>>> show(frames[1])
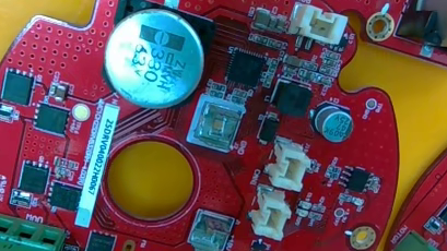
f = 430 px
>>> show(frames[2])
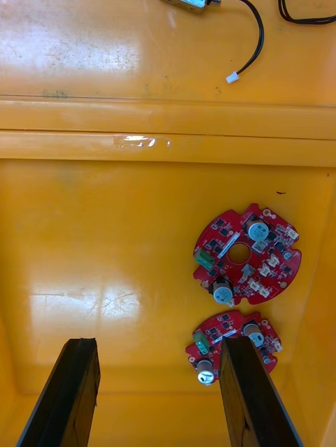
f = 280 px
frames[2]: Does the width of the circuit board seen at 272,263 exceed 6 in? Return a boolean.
False

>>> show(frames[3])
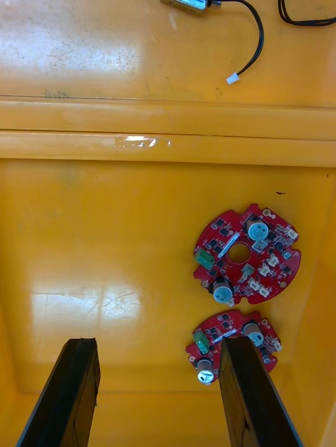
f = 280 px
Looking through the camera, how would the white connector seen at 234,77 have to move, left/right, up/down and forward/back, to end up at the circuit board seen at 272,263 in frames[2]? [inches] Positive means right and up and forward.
+1.7, -5.5, +1.7

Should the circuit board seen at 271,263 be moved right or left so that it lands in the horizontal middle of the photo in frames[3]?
left

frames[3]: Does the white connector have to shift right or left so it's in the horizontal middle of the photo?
left

